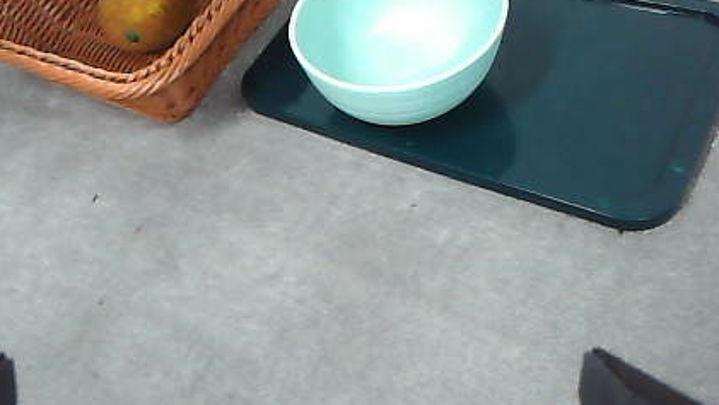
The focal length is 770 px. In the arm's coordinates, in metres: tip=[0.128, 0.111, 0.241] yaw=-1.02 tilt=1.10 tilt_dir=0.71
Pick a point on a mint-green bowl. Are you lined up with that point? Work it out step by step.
Mint-green bowl: pixel (402, 28)
Spot straight below the gripper: below the image
Offset right in the image ≈ 0.008 m
Offset up in the image ≈ 0.326 m
Image right, in the arm's axes = (cos(yaw), sin(yaw)) = (cos(-1.02), sin(-1.02)) = (0.523, -0.852)
Image up, in the arm's axes = (-sin(yaw), cos(yaw)) = (0.852, 0.523)
Move = offset right × image right + offset up × image up = 0.008 × (0.523, -0.852) + 0.326 × (0.852, 0.523) = (0.282, 0.164) m
Target = tip + move = (0.128, 0.111) + (0.282, 0.164) = (0.410, 0.275) m
Length of the move = √(0.282² + 0.164²) = 0.326 m
Lined up (within 0.02 m)? 0.326 ≥ 0.02, so no
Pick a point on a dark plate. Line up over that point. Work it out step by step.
Dark plate: pixel (625, 110)
Spot straight below the gripper: below the image
Offset right in the image ≈ 0.117 m
Offset up in the image ≈ 0.246 m
Image right, in the arm's axes = (cos(yaw), sin(yaw)) = (cos(-1.02), sin(-1.02)) = (0.523, -0.852)
Image up, in the arm's axes = (-sin(yaw), cos(yaw)) = (0.852, 0.523)
Move = offset right × image right + offset up × image up = 0.117 × (0.523, -0.852) + 0.246 × (0.852, 0.523) = (0.271, 0.029) m
Target = tip + move = (0.128, 0.111) + (0.271, 0.029) = (0.399, 0.140) m
Length of the move = √(0.271² + 0.029²) = 0.273 m
Lined up to begin with (within 0.02 m)? 0.273 ≥ 0.02, so no
